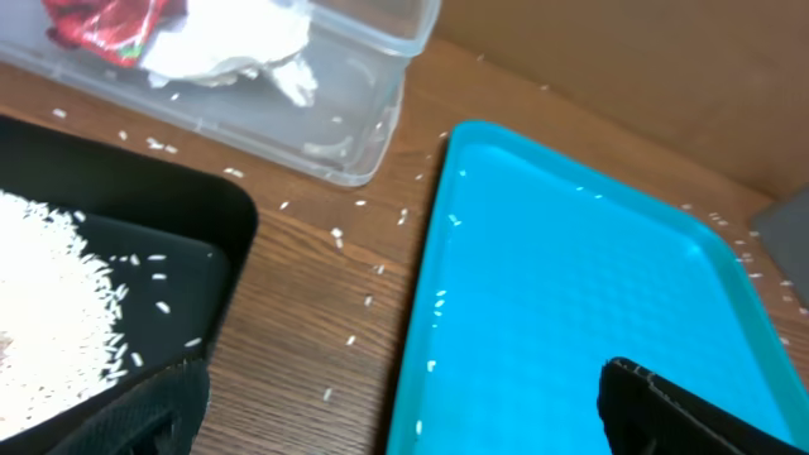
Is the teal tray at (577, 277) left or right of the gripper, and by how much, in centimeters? 12.8 centimeters to the right
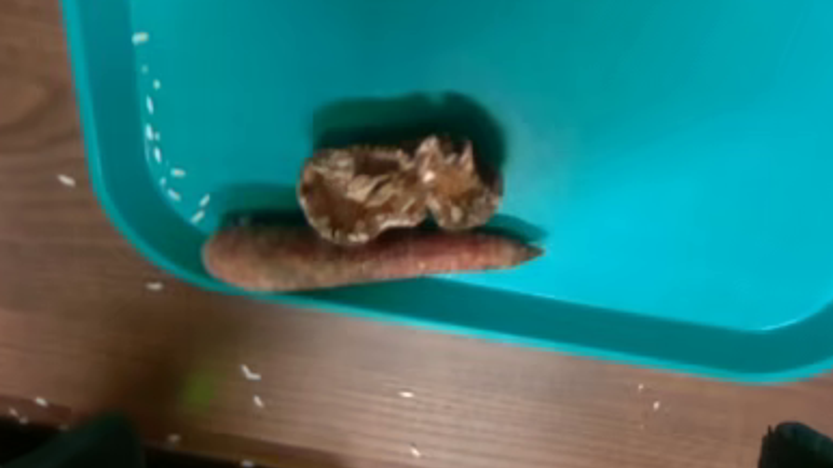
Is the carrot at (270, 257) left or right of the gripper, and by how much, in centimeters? 6.7 centimeters to the left
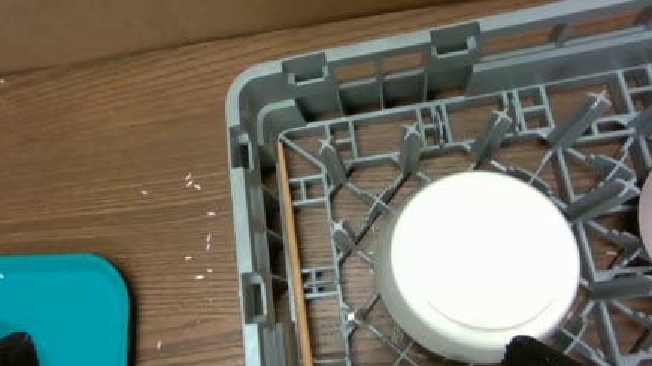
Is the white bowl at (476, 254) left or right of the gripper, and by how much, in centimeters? 11.3 centimeters to the right
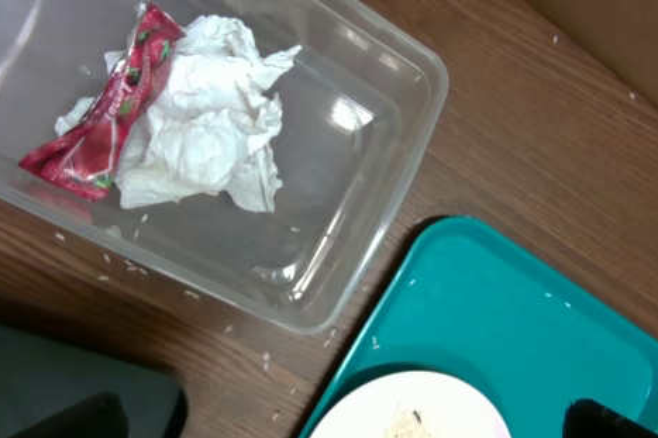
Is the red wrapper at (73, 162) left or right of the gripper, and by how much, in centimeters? 17.5 centimeters to the left
